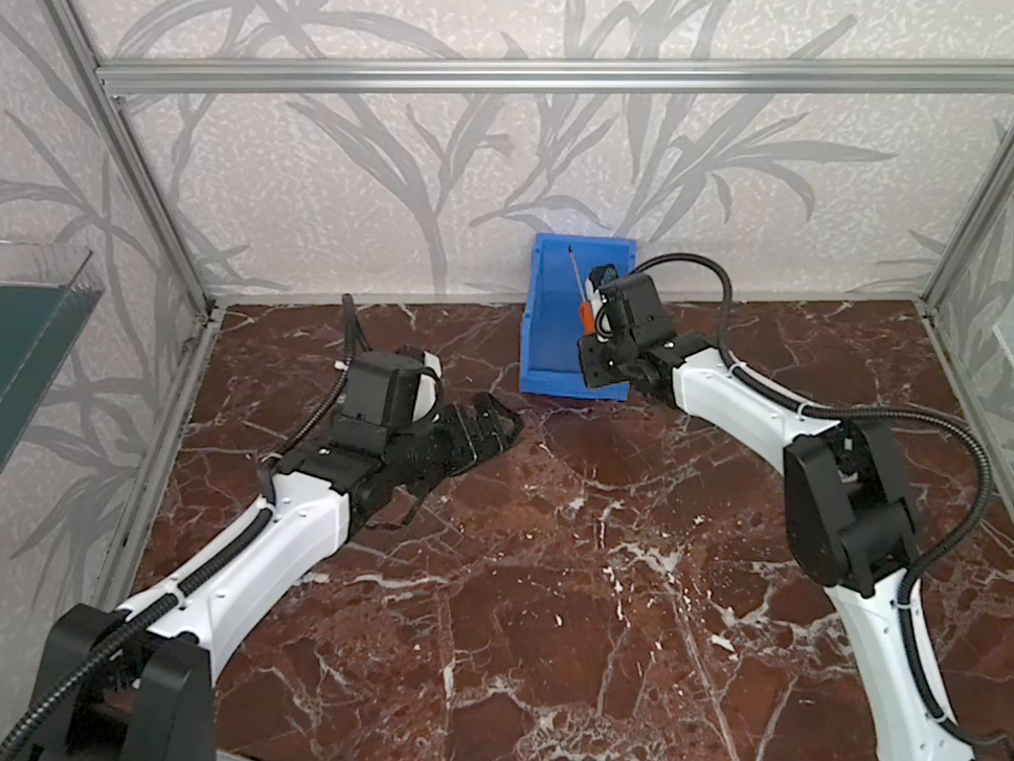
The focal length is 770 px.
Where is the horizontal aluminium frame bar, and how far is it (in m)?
(113, 76), 0.955 m
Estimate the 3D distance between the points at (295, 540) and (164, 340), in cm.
76.9
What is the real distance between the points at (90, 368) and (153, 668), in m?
0.69
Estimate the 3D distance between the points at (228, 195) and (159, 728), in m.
0.86
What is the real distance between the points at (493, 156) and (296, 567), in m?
0.69
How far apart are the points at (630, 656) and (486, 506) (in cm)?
26.0
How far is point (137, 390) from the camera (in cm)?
109.8
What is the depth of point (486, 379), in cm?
114.0
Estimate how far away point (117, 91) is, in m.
0.97
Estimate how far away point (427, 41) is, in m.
0.95
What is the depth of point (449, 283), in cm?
125.8
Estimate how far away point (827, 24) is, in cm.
94.2
